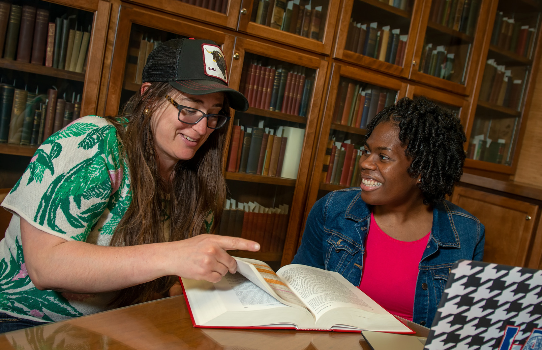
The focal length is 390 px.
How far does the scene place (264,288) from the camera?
2.40 ft

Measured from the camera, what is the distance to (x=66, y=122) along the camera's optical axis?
172 centimetres

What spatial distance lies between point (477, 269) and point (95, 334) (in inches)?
22.6

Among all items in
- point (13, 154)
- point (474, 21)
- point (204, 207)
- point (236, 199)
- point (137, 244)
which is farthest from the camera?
point (474, 21)

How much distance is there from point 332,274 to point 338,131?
1422mm

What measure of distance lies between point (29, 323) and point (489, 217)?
233 centimetres

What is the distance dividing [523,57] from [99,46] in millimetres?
2859

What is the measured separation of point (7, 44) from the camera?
1.58 metres

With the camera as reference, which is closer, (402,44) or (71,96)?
(71,96)

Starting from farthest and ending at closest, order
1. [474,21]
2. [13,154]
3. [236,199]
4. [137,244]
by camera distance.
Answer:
[474,21]
[236,199]
[13,154]
[137,244]

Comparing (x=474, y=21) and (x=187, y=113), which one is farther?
(x=474, y=21)

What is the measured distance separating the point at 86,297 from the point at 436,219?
1108 millimetres

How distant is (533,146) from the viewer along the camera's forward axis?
2961mm

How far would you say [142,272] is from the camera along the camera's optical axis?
2.41 ft

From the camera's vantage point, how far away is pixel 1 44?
156 cm

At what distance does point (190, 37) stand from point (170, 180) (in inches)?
37.9

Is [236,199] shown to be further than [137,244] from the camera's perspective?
Yes

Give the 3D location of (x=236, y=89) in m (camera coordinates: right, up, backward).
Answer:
(-0.18, 0.44, -2.01)

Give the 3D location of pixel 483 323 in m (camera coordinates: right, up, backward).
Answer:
(0.29, -0.21, -0.54)

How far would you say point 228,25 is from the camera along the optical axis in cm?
188

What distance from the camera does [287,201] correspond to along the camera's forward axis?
223cm

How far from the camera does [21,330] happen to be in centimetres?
61

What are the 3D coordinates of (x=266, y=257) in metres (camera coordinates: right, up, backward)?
(-0.03, -0.48, -2.26)
